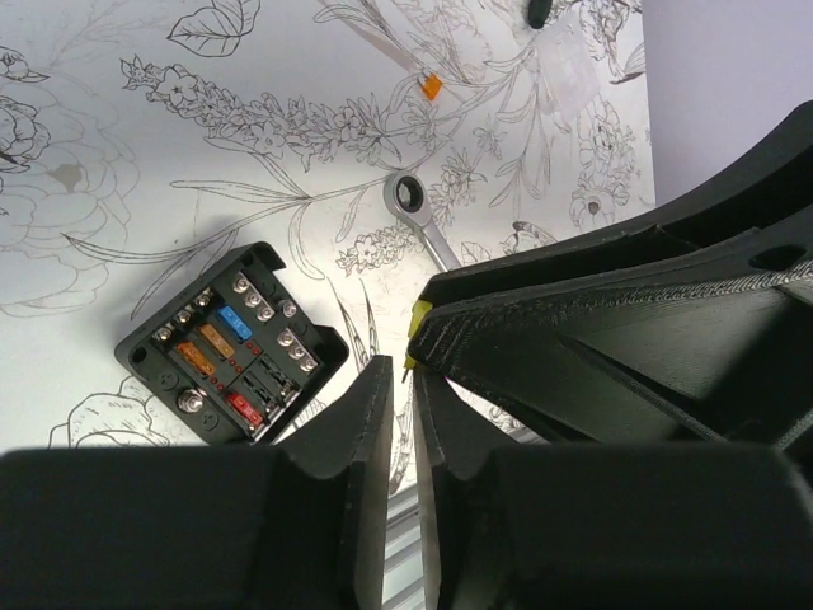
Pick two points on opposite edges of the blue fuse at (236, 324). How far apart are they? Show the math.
Physical span ≈ 1.9 cm
Endpoints: (222, 307), (248, 338)
Span in the image = sqrt((248 - 222)^2 + (338 - 307)^2) = 40 px
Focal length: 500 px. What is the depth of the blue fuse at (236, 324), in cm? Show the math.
Depth = focal length * physical span / span in the image = 500 * 1.9 / 40 = 23.8 cm
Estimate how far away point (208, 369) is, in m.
0.237
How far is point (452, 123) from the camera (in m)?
0.399
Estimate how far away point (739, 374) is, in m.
0.115
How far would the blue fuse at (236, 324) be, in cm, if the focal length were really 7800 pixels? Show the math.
Depth = focal length * physical span / span in the image = 7800 * 1.9 / 40 = 370.5 cm
